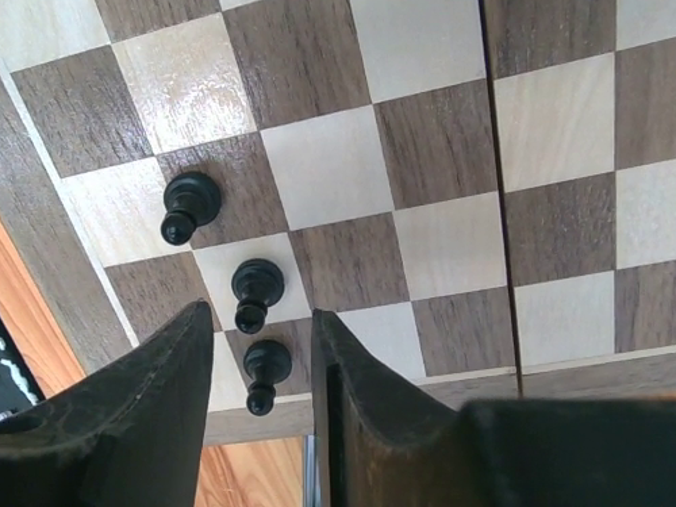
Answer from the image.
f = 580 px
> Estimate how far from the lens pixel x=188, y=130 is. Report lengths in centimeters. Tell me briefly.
The estimated depth of pixel x=188, y=130 from the camera is 15.0 centimeters.
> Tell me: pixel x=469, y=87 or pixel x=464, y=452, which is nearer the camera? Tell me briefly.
Of pixel x=469, y=87 and pixel x=464, y=452, the shallower in depth is pixel x=464, y=452.
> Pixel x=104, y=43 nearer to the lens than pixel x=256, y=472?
yes
